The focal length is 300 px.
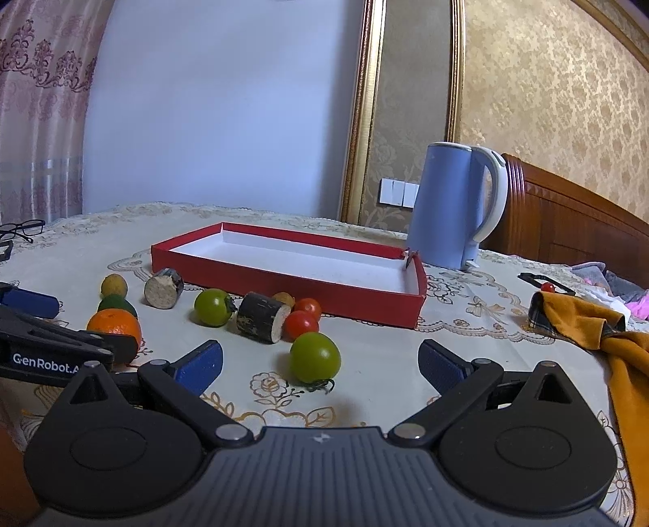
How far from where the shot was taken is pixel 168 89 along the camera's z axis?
3.215 ft

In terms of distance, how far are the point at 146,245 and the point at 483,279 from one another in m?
0.576

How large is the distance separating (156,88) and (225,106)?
1.146 ft

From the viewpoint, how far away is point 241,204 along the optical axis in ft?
3.724

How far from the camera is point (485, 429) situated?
5.2cm

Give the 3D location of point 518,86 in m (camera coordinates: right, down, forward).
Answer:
(0.871, -0.811, 0.943)

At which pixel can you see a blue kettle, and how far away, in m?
(458, 209), 0.494 m

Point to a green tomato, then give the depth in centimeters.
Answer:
(315, 358), 18.7 centimeters

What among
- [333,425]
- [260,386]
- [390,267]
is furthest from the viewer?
[390,267]

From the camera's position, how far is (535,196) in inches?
39.65

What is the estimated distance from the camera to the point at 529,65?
2.965 ft

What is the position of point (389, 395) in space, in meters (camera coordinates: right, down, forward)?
(0.046, 0.085, 0.191)

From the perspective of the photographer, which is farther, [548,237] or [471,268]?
[548,237]

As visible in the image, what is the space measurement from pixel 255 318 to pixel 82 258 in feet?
1.093

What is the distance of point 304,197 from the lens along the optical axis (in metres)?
1.135

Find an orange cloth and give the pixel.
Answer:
(598, 327)

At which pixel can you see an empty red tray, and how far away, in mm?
[286,286], 294 mm

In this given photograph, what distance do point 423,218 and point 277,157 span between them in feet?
2.410

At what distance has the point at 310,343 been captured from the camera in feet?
0.635

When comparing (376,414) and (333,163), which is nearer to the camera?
(376,414)

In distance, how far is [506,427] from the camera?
51 mm
